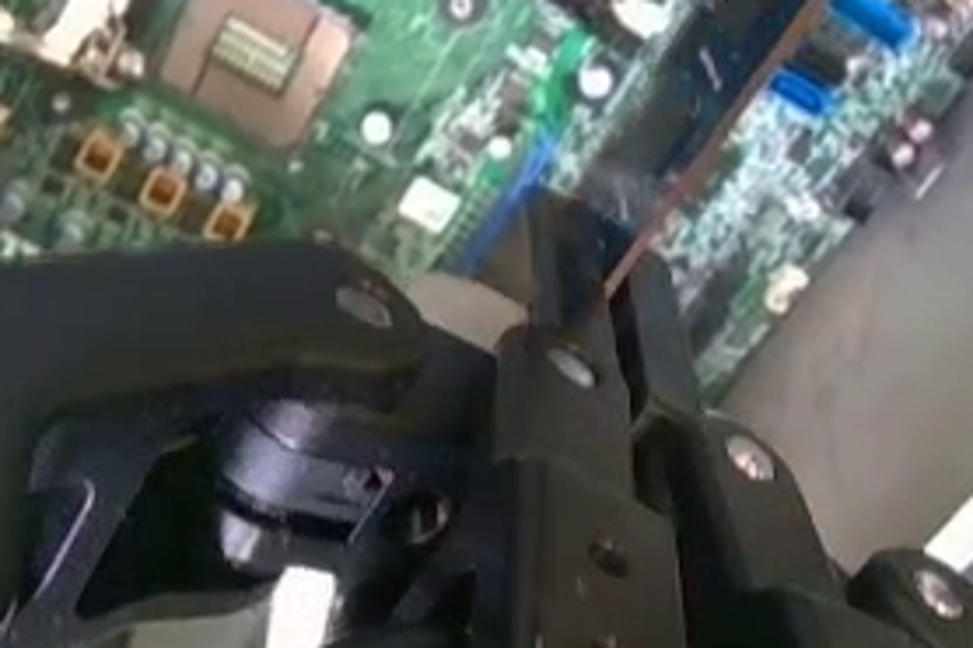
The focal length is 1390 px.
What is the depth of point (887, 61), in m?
0.349
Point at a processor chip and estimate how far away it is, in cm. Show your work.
Location: (257, 47)
Edge pixels: (183, 10), (325, 93)
Size in the image = √((325 − 183)² + (93 − 10)²) = 164 px
Actual size ≈ 4.0 cm
Depth = focal length × actual size ÷ size in the image = 1390 × 4.0 ÷ 164 = 33.9 cm
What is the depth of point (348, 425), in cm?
10.5
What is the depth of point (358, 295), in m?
0.111
